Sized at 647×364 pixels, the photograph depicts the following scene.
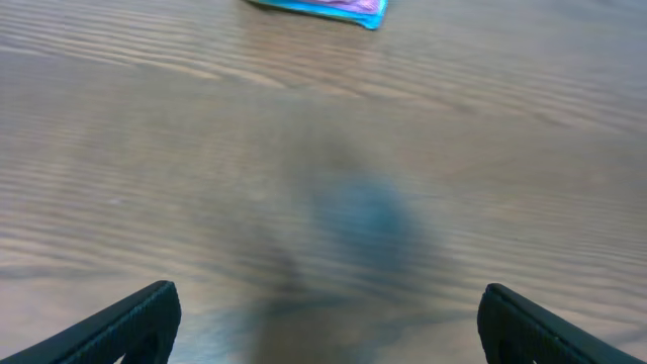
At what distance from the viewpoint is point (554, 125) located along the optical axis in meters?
0.311

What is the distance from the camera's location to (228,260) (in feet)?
0.723

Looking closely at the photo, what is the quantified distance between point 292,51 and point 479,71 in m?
0.194

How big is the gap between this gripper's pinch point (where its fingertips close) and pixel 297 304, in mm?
125

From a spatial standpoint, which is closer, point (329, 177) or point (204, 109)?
point (329, 177)

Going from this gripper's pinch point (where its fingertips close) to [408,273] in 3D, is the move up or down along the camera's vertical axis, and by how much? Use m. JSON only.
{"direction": "down", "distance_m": 0.029}

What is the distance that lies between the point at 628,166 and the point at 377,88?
0.784ft

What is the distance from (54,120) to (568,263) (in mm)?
415

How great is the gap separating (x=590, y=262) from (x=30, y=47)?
507 mm

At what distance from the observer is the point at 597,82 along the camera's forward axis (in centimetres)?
35.0

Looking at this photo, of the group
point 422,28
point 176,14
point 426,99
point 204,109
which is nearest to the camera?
point 204,109

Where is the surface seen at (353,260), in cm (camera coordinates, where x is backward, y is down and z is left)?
(-22.9, 5.4, -1.9)

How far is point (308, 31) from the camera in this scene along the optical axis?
34.4 cm

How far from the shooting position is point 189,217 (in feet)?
0.762

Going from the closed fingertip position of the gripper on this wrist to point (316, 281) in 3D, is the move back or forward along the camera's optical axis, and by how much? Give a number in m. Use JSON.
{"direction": "forward", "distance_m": 0.124}

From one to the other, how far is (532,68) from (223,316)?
383mm

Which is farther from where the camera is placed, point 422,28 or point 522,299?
point 422,28

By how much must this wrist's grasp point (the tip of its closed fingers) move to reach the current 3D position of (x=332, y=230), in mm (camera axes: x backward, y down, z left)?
(-143, 1, -5)

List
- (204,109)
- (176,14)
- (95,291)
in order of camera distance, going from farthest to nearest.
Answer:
1. (176,14)
2. (204,109)
3. (95,291)

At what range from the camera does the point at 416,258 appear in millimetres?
234

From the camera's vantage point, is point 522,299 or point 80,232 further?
point 80,232

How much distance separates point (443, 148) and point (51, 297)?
0.989 feet

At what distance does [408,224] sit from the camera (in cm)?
24.6

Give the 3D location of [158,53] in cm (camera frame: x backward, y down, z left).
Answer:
(-30.9, -12.3, 15.9)

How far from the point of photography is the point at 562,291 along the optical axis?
0.759 feet

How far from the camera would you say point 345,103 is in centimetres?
29.9

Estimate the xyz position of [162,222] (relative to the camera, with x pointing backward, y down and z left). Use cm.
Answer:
(-22.9, 2.8, 11.5)
